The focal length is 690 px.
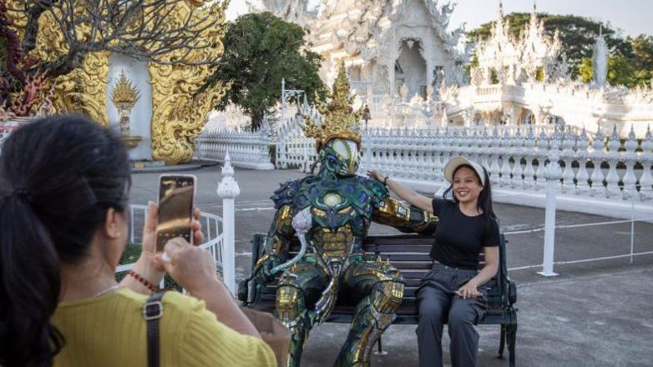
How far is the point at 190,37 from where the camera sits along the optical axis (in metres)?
7.31

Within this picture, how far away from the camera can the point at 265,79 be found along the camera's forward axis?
996 inches

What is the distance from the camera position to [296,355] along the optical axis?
384 centimetres

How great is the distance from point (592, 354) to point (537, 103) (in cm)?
2549

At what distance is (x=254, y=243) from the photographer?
4.74 m

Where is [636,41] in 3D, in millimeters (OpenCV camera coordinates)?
(25253, -11598, 57279)

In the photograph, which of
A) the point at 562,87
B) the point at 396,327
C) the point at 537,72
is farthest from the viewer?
the point at 537,72

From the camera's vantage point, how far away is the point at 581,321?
5543 mm

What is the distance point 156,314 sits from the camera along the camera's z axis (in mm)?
1383

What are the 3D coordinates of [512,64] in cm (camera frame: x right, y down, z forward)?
(1046, -670, 3943)

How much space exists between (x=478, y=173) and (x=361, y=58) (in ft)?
117

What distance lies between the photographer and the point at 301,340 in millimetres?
3924

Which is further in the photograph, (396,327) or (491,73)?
(491,73)

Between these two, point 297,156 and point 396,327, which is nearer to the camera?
point 396,327

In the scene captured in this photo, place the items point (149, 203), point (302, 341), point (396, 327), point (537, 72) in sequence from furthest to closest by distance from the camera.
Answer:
point (537, 72), point (396, 327), point (302, 341), point (149, 203)

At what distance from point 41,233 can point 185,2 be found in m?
19.8

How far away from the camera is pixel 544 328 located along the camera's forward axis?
5.39 metres

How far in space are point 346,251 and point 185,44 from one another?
3.72m

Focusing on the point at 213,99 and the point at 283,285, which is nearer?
the point at 283,285

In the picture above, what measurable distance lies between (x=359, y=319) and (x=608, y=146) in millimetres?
8742

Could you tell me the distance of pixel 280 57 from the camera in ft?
81.9

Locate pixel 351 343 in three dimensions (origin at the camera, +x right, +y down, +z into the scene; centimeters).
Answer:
(14, 91, 397)

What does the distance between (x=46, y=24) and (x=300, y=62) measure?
9.21 meters
